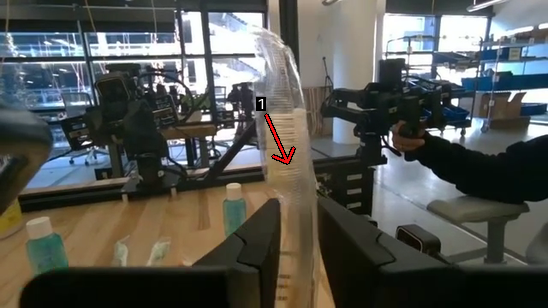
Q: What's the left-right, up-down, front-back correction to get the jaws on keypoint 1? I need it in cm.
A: Left by 0.6 cm, up by 1.6 cm, forward by 0.3 cm.
